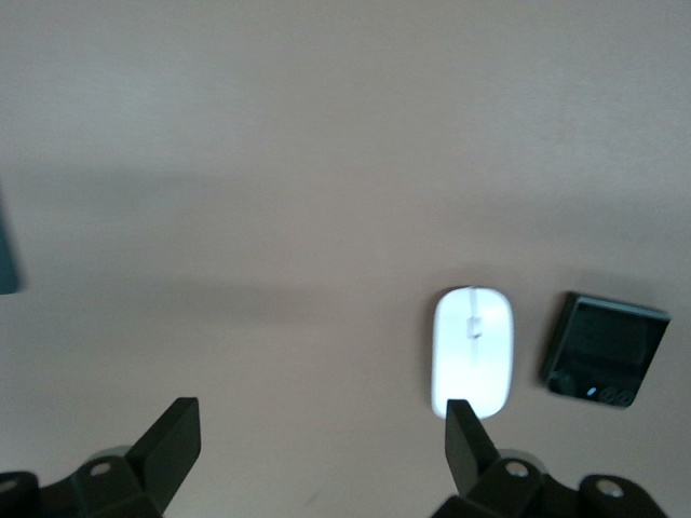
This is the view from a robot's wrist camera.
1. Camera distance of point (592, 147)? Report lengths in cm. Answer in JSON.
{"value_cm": 29.3}
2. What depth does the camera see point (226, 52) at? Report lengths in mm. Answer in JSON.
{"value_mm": 291}
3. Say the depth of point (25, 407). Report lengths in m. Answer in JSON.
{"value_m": 0.368}
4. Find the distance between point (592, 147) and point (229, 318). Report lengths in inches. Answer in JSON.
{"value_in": 11.8}
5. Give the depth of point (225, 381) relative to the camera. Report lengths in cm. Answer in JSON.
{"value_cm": 35.2}
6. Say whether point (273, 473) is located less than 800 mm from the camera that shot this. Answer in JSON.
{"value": true}
